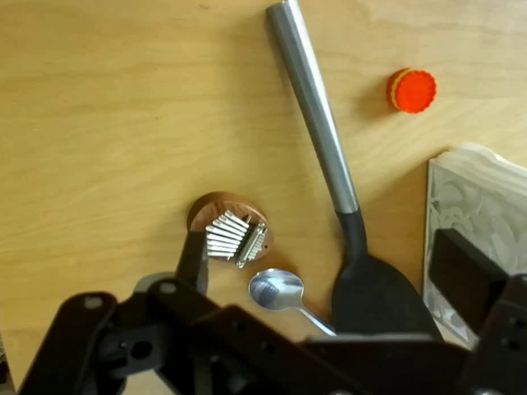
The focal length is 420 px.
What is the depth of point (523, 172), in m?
0.289
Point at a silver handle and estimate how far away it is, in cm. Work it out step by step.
Position in the image: (285, 12)
Edge pixels: (302, 112), (328, 102)
Size in pixels = √((328 - 302)² + (112 - 102)²) = 28 px
True size ≈ 2.0 cm
Distance from the camera = focal length × true size / size in pixels = 420 × 2.0 / 28 = 30.0 cm
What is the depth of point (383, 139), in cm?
33.8
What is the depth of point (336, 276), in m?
0.381
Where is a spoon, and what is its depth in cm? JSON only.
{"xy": [275, 284], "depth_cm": 34.9}
